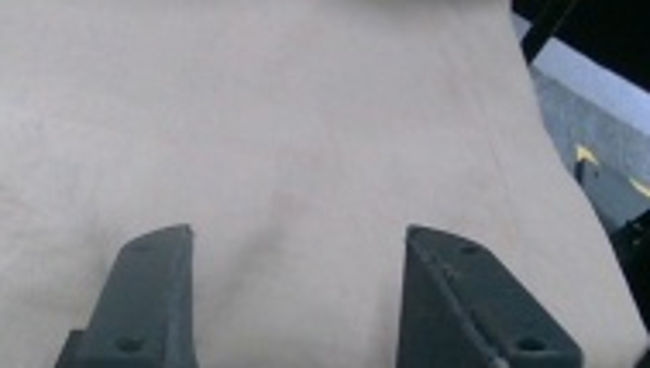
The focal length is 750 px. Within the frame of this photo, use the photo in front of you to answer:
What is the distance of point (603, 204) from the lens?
1195 millimetres

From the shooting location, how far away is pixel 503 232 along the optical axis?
0.656ft

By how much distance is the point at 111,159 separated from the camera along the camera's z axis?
163 millimetres

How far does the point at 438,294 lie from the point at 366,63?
0.458 feet

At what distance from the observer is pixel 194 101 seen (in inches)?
7.37

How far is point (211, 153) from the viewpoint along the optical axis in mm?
179

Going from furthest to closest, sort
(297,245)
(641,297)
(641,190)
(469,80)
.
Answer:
(641,190) > (641,297) > (469,80) > (297,245)

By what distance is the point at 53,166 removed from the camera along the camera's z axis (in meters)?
0.154

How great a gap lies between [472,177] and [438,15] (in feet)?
0.211

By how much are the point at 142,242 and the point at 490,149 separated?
138 mm

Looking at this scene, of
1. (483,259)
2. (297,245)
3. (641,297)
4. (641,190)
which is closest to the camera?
(483,259)

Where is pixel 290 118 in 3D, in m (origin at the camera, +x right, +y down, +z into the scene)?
(-0.010, -0.017, 0.199)

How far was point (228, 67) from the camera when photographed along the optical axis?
0.200 m

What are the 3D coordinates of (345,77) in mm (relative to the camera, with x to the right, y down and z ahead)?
(5, -30, 218)

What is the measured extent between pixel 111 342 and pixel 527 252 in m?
0.145

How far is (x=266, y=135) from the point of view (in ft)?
0.627

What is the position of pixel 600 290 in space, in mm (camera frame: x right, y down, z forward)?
(69, 28, 199)

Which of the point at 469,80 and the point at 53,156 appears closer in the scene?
the point at 53,156

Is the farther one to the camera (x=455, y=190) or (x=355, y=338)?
(x=455, y=190)

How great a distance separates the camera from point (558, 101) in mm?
1326

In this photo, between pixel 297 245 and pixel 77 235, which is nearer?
pixel 77 235

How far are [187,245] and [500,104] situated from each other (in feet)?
0.481

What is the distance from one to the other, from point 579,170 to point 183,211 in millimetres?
1140
